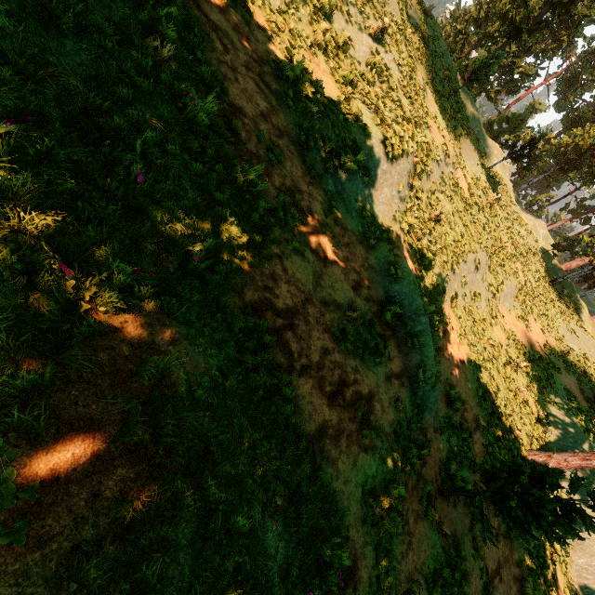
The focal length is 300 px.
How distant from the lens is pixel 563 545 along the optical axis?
624cm

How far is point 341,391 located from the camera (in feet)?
19.6

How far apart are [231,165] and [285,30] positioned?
6.59 meters

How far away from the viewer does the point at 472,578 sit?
767cm

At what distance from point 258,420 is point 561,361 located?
26.0 m

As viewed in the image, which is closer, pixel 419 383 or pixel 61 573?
pixel 61 573

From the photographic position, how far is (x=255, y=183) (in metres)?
5.71

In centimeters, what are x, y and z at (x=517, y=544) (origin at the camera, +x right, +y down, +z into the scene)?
(762, 855, 1030)

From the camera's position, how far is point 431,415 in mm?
8781

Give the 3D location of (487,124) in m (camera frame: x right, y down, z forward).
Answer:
(26.74, -24.39, 41.84)

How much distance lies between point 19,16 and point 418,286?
9511mm

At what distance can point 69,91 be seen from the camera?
10.1 ft

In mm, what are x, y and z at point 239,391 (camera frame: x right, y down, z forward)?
(-692, 1123, 3541)

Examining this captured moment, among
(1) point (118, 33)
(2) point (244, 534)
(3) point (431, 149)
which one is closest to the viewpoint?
(2) point (244, 534)

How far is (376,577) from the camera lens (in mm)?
5234

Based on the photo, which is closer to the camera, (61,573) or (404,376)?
(61,573)

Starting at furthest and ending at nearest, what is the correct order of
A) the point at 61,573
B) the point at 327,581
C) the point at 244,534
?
the point at 327,581 → the point at 244,534 → the point at 61,573

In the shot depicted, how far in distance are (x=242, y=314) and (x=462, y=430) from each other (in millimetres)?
9804

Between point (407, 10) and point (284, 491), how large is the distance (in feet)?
88.4

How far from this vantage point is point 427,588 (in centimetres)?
641

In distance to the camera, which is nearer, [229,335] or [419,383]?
[229,335]

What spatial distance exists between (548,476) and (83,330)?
914 cm

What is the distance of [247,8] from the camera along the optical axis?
295 inches
